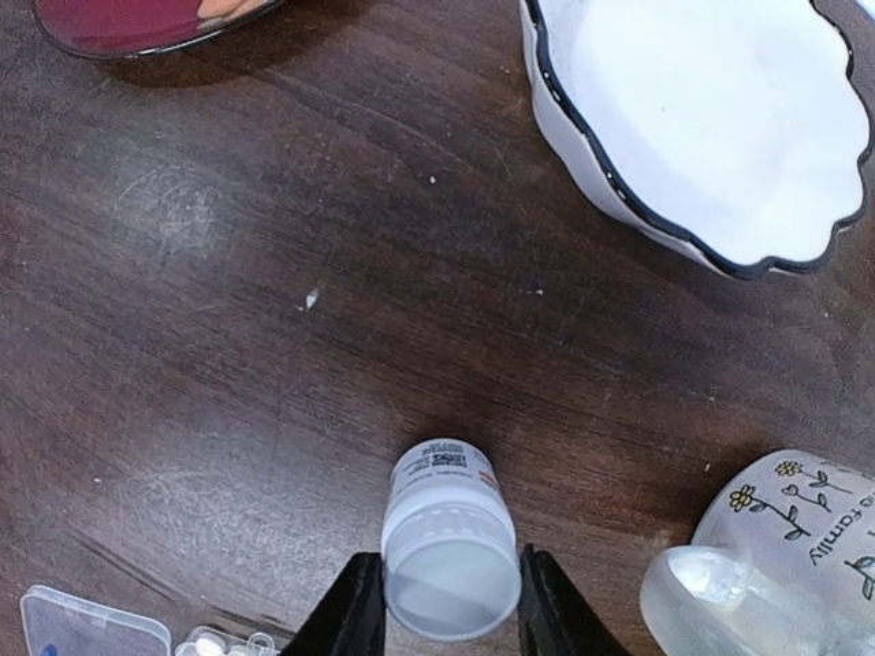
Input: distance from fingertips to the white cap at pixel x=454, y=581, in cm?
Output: around 0.7cm
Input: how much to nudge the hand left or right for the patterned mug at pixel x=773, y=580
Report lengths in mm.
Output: right by 102mm
